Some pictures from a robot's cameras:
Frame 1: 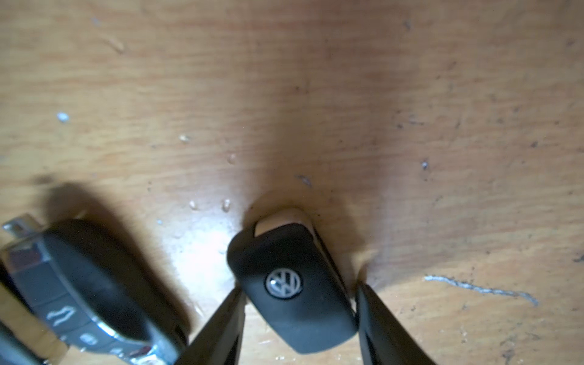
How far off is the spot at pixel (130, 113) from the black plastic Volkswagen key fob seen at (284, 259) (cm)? 7
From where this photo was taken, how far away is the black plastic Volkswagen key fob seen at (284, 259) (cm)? 7
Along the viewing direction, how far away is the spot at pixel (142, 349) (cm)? 8
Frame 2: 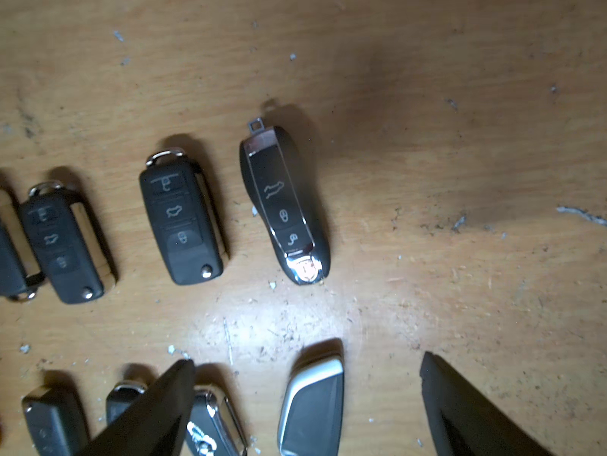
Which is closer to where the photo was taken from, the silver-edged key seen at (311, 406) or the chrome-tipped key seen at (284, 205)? chrome-tipped key
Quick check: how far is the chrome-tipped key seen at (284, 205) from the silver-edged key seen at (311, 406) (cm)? 12
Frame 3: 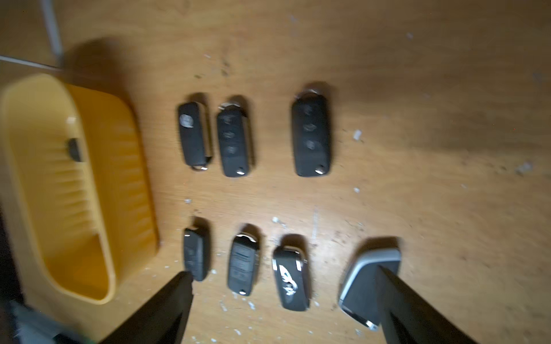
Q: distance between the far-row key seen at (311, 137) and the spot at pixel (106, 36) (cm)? 29
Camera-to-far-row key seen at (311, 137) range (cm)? 16
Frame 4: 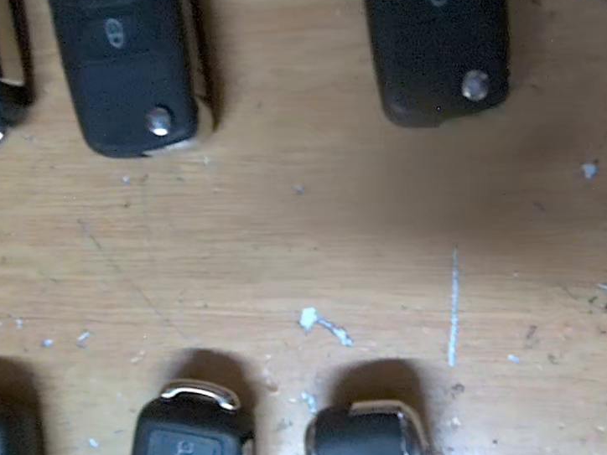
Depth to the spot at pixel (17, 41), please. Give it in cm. 18
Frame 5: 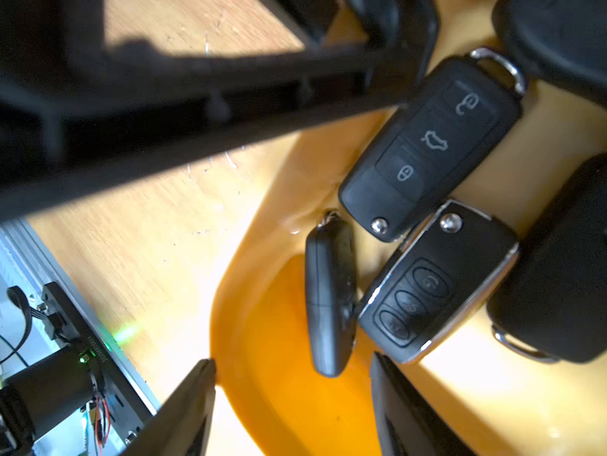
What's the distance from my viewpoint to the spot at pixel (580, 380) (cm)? 10
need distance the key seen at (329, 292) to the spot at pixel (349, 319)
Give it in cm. 2
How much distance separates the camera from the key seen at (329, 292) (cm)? 11
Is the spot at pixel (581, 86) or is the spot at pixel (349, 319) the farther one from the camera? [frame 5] spot at pixel (349, 319)
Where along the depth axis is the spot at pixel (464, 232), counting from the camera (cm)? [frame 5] 9
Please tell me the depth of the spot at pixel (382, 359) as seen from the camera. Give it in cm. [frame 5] 9
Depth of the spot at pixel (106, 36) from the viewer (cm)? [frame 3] 24
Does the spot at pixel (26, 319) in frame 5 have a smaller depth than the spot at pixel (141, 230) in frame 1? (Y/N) N
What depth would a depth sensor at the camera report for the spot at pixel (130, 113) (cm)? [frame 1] 6
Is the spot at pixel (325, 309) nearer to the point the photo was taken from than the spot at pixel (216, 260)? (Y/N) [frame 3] Y
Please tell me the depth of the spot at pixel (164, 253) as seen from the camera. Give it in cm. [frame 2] 14
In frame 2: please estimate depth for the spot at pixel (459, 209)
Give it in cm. 13
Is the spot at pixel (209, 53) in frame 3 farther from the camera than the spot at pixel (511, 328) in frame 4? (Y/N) Y
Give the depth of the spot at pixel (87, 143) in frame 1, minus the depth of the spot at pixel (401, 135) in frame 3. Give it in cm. -9
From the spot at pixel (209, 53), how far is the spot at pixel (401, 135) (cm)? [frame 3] 19
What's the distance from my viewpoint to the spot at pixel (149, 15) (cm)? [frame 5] 15
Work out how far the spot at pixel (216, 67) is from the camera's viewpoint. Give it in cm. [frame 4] 17
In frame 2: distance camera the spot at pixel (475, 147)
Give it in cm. 13
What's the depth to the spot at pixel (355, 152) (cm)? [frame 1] 7
